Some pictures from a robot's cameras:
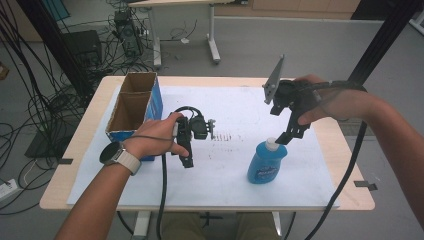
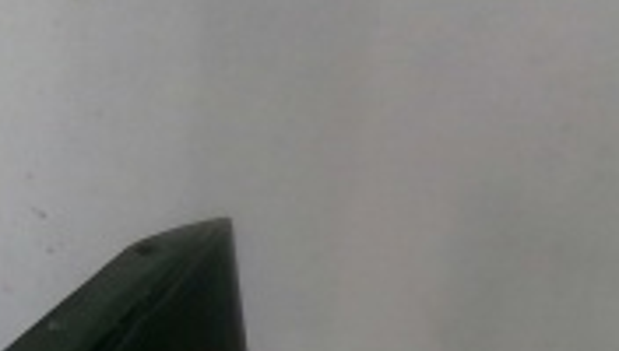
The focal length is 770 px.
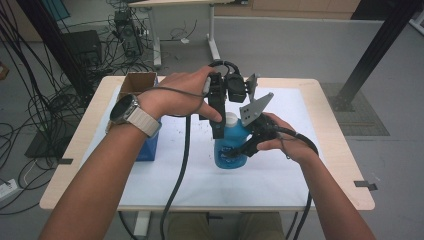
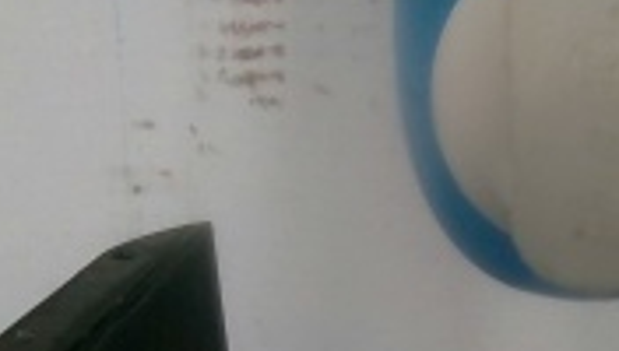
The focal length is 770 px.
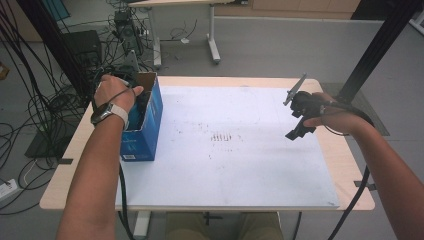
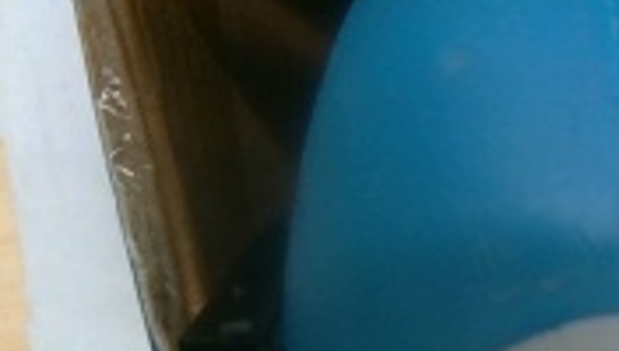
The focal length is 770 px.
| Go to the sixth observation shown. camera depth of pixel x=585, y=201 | 6 cm. |
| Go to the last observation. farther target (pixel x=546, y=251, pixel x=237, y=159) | Pixel x=237, y=159. |
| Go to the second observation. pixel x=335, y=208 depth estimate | 22 cm. |
